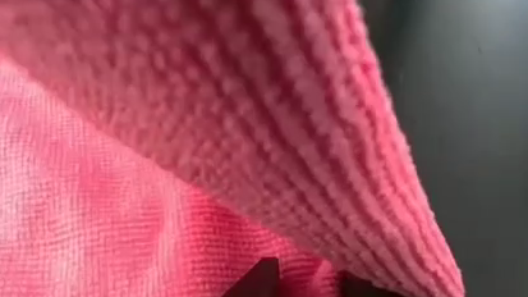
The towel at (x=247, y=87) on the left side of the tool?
Yes
